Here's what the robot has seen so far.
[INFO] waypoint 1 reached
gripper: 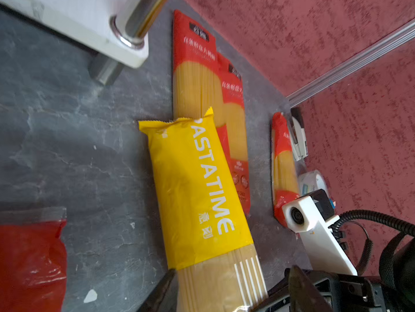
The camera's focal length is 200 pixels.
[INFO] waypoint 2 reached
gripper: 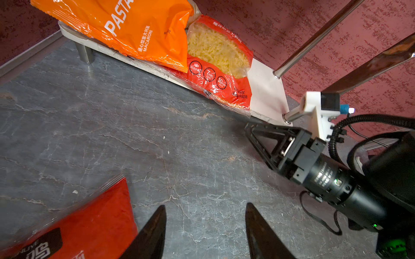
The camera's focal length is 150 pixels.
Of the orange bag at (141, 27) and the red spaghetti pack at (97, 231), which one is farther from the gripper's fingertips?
the orange bag
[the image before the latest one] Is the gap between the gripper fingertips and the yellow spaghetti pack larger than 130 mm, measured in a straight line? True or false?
false
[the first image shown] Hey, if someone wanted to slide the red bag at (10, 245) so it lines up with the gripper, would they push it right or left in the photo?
right
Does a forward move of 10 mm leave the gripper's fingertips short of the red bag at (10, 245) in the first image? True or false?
true
